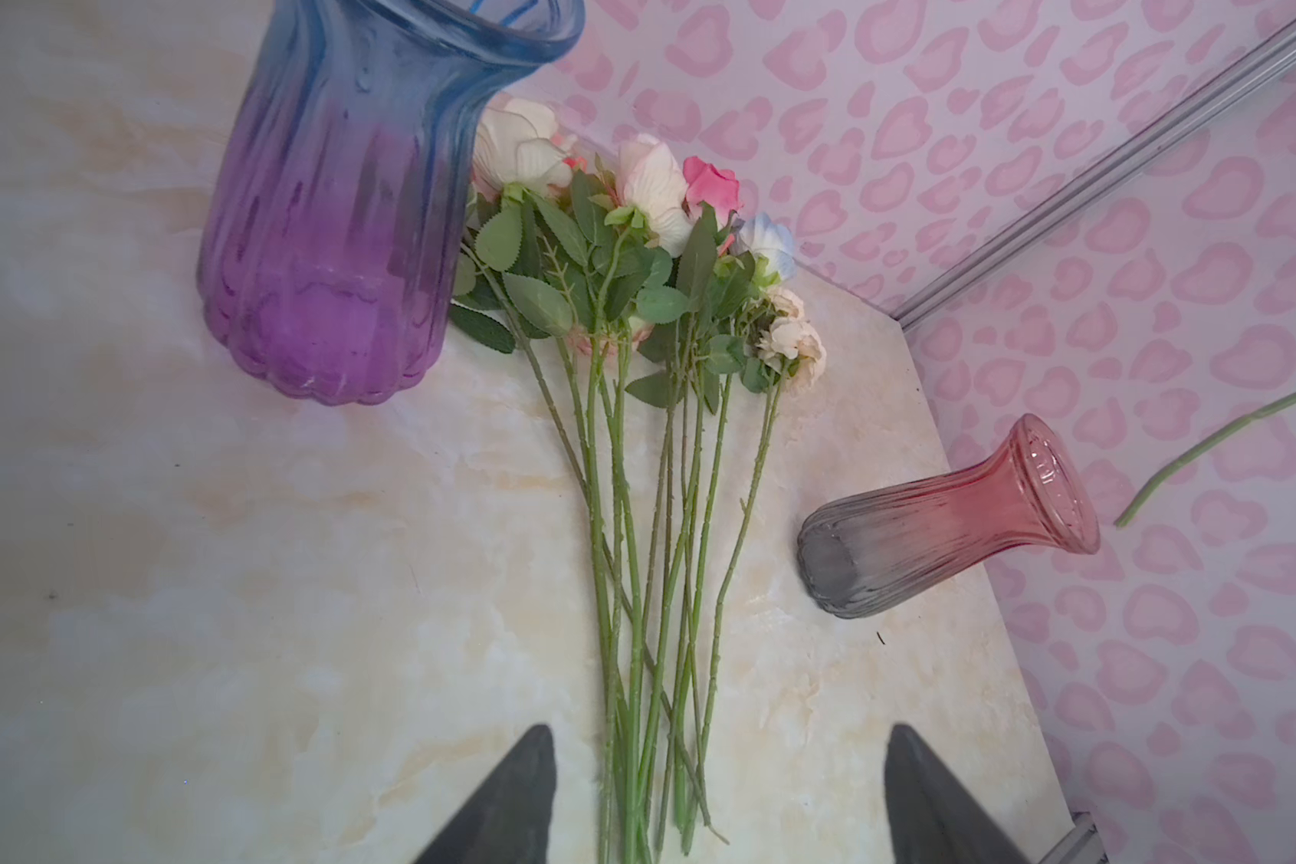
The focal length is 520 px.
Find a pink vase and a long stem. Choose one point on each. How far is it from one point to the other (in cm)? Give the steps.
Pink vase: at (881, 544), depth ≈ 42.7 cm
Long stem: at (1234, 426), depth ≈ 54.6 cm
Gap in the image plane ≈ 42.6 cm
Depth gap = 54.6 - 42.7 = 11.9 cm
Total distance = sqrt(gap in the image plane^2 + depth gap^2) = sqrt(42.6^2 + 11.9^2) = 44.2 cm
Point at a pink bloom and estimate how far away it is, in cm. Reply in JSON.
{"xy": [713, 183], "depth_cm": 42.4}
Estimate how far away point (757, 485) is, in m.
0.45
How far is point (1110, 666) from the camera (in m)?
0.67
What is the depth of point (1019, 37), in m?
0.55
